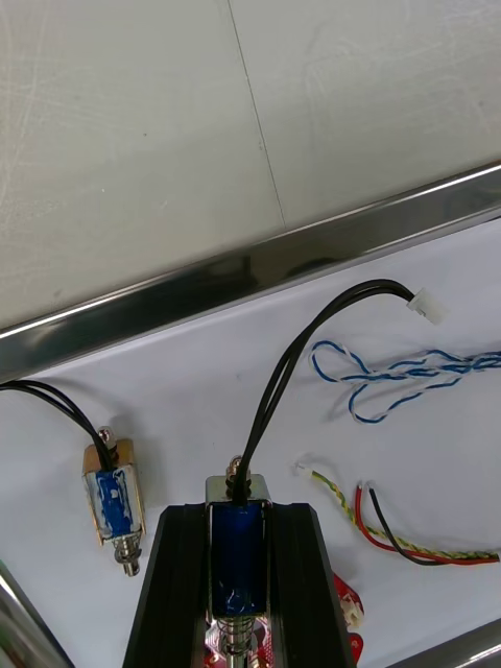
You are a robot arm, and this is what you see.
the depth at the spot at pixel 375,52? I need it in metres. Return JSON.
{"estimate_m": 0.118}

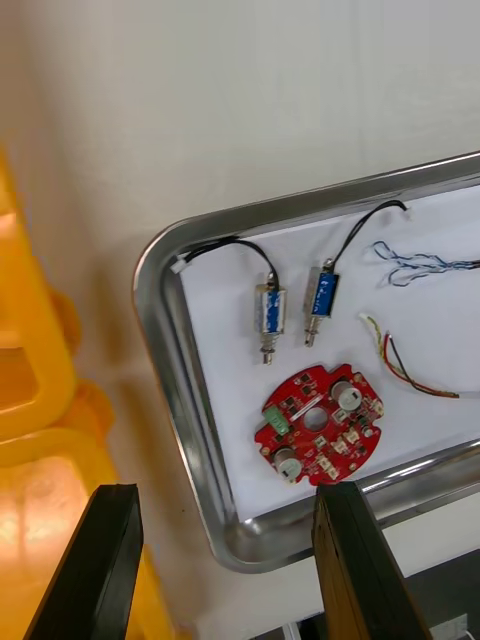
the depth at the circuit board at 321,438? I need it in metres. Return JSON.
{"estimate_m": 0.281}

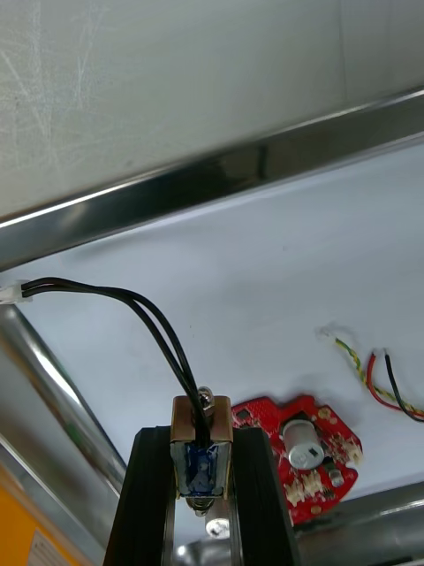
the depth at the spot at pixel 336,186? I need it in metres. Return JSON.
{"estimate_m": 0.121}

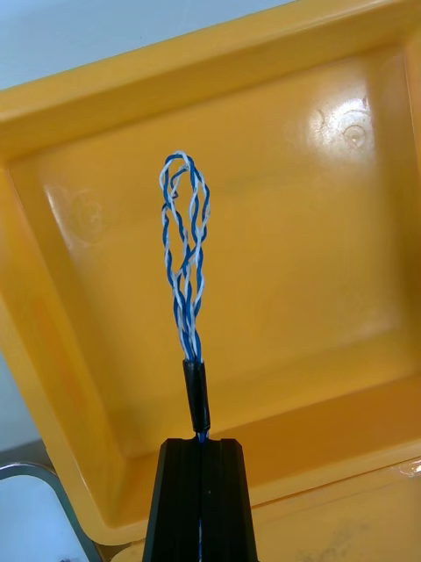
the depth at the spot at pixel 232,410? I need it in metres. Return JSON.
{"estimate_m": 0.308}

